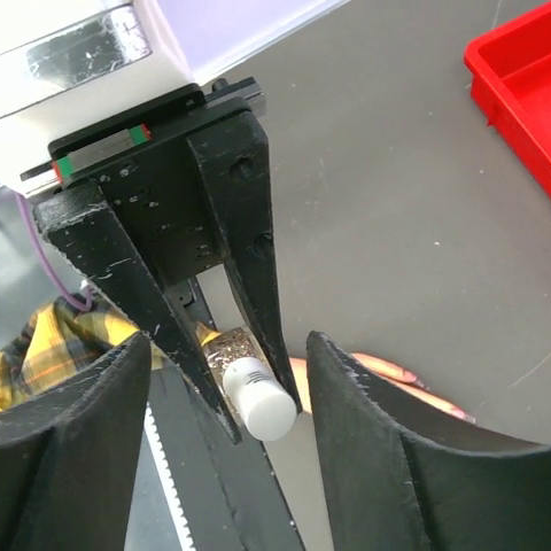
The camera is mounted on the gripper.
Is the fingertip distance to the white cap near <268, 410> shorter than 12 mm? (Y/N)
N.
